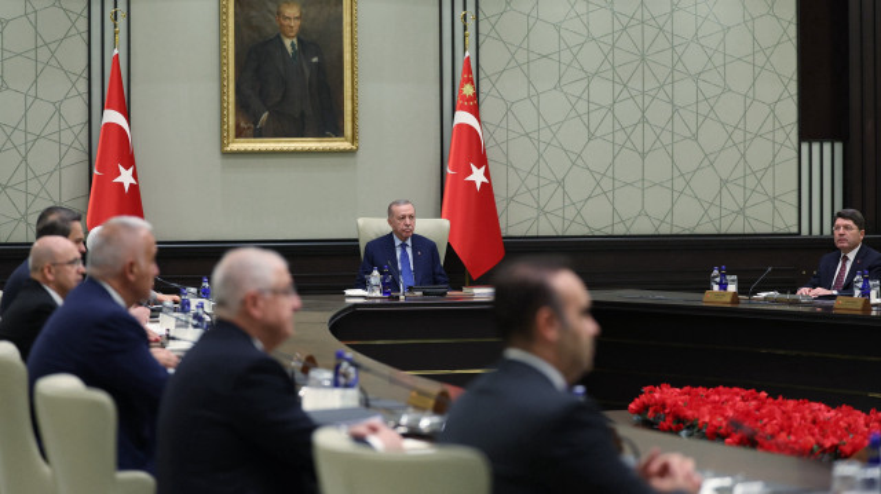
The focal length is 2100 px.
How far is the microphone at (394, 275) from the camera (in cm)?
1337.5
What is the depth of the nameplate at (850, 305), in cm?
1109.4
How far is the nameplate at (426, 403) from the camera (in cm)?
543.4
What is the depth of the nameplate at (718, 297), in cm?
1216.4
